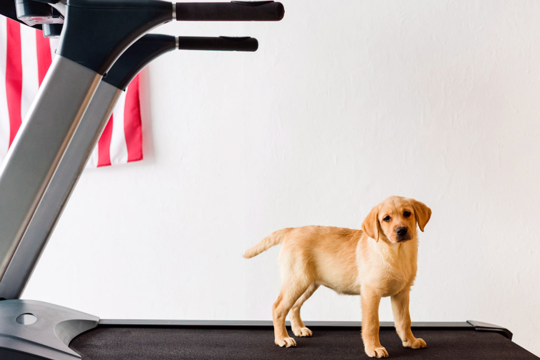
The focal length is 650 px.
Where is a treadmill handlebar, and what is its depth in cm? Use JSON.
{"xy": [164, 46], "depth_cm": 176.1}
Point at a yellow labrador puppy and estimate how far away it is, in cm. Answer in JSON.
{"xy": [351, 269], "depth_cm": 183.6}
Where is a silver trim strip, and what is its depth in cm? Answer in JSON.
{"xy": [269, 324], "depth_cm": 214.7}
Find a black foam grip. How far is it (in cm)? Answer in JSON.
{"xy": [218, 44], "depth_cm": 174.8}
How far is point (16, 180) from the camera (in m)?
1.359
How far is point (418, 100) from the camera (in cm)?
254.1
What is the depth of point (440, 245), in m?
2.520
